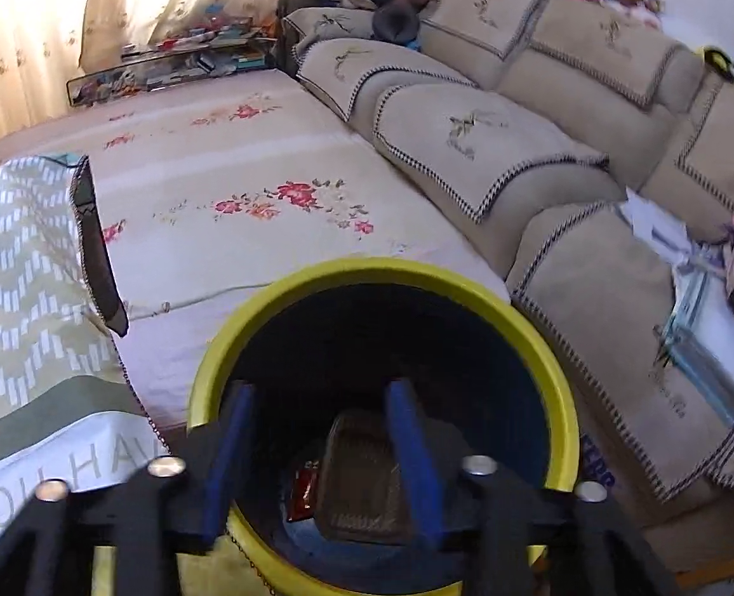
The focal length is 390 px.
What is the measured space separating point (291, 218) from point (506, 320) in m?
0.877

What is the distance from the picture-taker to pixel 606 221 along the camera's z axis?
0.738 m

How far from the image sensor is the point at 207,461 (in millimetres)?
76

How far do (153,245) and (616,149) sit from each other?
1.431 meters

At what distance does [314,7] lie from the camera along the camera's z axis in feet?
5.226

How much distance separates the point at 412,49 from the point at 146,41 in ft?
5.492

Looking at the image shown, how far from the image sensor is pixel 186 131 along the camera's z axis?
1.376 meters

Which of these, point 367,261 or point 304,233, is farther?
point 304,233

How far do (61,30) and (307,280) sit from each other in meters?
2.653

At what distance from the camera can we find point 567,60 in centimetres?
111.0

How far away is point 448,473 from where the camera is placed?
0.248ft

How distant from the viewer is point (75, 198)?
0.285 metres

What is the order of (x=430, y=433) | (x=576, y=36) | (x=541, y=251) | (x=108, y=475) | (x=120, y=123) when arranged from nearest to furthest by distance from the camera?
(x=430, y=433) → (x=108, y=475) → (x=541, y=251) → (x=576, y=36) → (x=120, y=123)

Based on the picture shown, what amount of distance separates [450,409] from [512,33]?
162.9 cm

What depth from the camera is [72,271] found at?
0.188 meters

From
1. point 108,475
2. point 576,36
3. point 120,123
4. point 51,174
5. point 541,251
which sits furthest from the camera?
point 120,123

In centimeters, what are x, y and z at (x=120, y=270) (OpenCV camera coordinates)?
(-61.5, -7.2, 84.3)

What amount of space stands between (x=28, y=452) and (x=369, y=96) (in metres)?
1.419

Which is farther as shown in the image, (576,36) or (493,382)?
(576,36)

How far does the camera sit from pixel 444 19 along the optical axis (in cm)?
153.2

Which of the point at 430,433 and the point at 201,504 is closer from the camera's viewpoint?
the point at 201,504

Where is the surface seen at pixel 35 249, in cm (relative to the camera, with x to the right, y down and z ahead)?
(-20.5, -3.1, 17.7)

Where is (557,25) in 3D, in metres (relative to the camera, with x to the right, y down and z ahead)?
(0.778, -1.031, 1.104)
